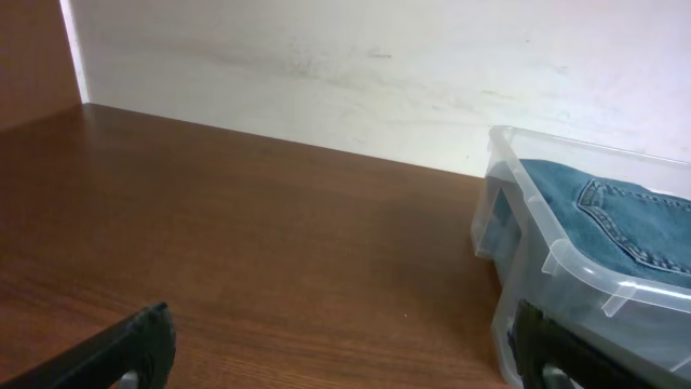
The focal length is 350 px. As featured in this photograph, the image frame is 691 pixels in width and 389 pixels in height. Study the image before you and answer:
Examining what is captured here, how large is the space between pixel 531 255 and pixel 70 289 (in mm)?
382

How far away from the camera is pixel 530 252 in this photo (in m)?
0.272

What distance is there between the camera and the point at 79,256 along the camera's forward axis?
1.085ft

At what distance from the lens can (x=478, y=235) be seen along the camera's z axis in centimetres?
43.1

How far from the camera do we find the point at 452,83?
0.562 m

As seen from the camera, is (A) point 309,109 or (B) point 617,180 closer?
(B) point 617,180

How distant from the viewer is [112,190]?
43.0cm

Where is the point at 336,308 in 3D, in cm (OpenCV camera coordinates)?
(-1.0, 10.4, 32.3)

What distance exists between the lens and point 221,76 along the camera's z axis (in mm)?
608

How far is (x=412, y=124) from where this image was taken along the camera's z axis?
602 millimetres

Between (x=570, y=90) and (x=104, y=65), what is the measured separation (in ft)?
2.620

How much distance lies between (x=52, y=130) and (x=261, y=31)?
0.366m

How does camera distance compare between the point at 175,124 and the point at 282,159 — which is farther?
the point at 175,124

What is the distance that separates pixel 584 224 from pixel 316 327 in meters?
0.242

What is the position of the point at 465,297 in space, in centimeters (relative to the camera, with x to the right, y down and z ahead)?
(12.2, 10.5, 35.9)

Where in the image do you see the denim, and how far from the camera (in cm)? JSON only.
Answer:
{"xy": [615, 211], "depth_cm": 32.0}

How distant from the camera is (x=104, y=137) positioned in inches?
21.71

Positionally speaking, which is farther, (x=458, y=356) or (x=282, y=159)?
(x=282, y=159)
